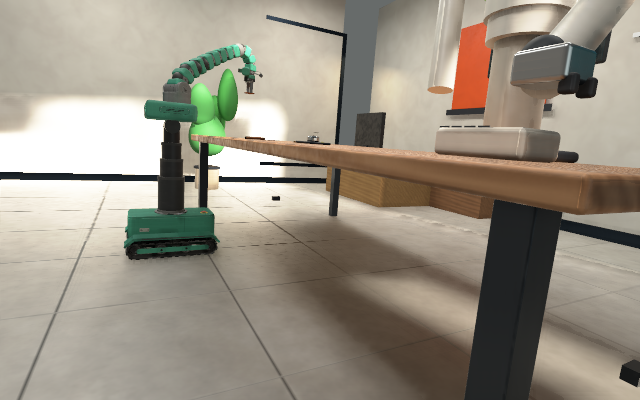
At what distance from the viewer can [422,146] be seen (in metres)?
5.734

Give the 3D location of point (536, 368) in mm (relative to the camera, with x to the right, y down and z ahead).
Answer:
(785, 611, 1296)

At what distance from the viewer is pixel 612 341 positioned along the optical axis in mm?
1533

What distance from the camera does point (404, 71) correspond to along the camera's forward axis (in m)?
6.094

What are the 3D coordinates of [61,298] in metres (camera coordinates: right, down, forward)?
(-1.129, 0.430, 1.561)

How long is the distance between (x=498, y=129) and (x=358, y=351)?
897mm

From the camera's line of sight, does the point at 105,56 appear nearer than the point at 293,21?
Yes

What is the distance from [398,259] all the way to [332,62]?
481.7 cm

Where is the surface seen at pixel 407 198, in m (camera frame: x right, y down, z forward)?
(1.144, -0.020, 4.676)

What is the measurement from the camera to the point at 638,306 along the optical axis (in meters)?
1.933

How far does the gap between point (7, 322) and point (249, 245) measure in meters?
1.364

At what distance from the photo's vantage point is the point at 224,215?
3.408 m

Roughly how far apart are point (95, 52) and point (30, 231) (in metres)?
3.289

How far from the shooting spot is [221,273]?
1974mm

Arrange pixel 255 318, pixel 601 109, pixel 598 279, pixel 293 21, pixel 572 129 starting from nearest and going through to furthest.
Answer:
pixel 255 318 < pixel 598 279 < pixel 601 109 < pixel 572 129 < pixel 293 21

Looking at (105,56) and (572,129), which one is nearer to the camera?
(572,129)

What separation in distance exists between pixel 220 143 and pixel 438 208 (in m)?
3.443

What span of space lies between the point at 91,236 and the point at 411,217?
300.4 cm

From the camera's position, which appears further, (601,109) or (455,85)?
(455,85)

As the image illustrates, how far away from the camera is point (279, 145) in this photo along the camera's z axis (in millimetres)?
1226

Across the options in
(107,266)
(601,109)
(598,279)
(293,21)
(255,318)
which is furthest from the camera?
(293,21)

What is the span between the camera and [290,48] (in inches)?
233.74

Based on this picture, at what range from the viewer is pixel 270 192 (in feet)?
16.657
